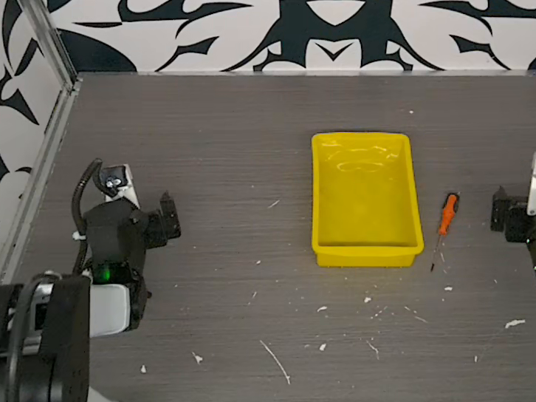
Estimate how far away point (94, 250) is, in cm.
72.3
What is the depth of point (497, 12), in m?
1.154
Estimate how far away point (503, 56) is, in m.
1.256
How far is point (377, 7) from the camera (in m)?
1.156
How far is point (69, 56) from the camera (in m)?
1.240
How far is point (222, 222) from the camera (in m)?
1.008
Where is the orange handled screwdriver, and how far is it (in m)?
(449, 206), 1.001 m
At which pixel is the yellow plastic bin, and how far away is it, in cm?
(364, 196), 104.5 cm
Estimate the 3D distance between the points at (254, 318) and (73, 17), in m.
0.720
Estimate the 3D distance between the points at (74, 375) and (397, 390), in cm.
50.8
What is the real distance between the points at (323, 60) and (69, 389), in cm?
89.9
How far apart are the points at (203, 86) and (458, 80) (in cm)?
56.7
